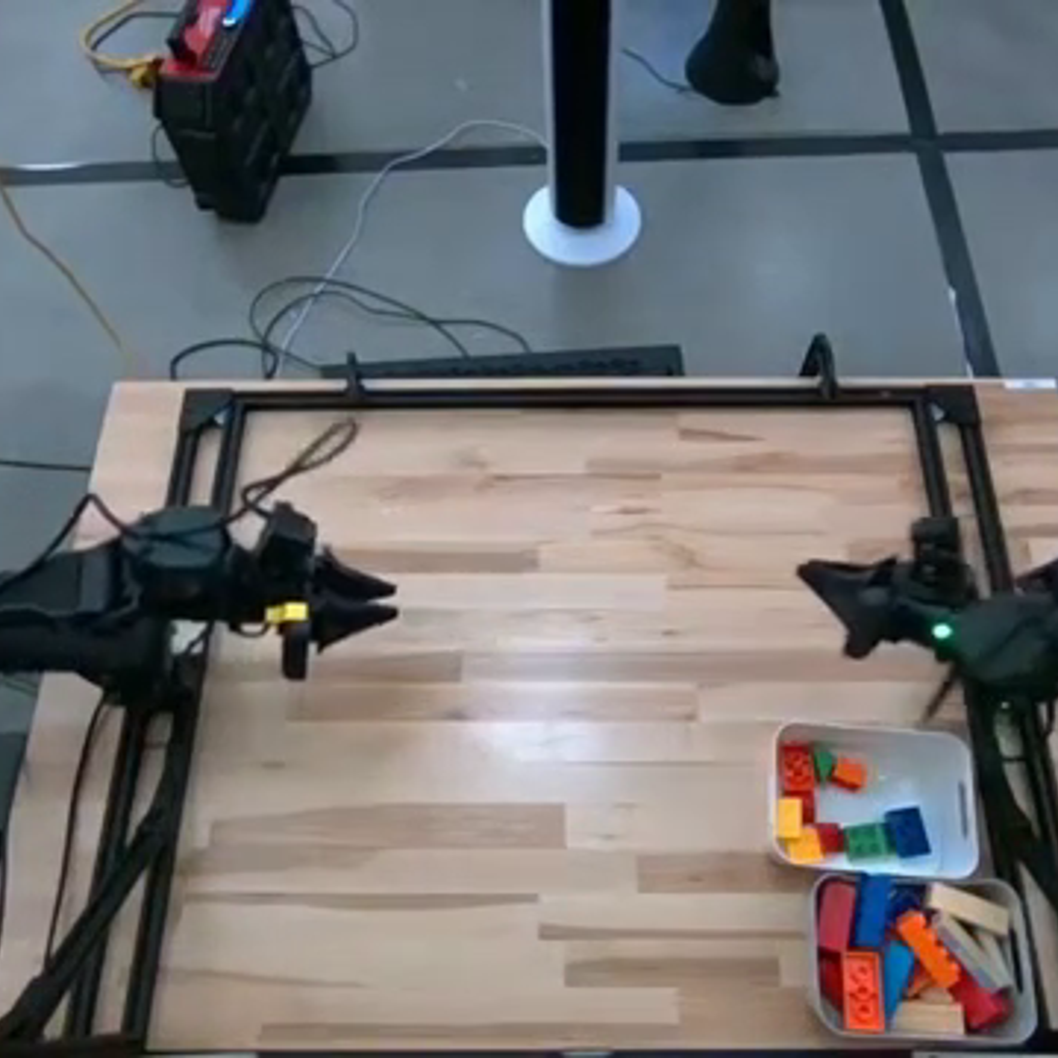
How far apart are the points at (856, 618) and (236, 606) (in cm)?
52.5
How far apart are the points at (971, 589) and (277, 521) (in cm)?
59.3
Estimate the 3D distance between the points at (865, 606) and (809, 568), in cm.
10.5
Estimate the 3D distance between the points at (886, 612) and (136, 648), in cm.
69.0
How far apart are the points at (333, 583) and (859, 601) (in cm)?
47.4
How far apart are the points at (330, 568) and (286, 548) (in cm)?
8.0
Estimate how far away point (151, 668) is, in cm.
90.8
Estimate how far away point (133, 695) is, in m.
0.930
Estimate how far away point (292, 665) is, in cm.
78.2
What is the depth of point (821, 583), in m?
0.834
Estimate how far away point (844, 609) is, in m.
0.816
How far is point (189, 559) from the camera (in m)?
0.740
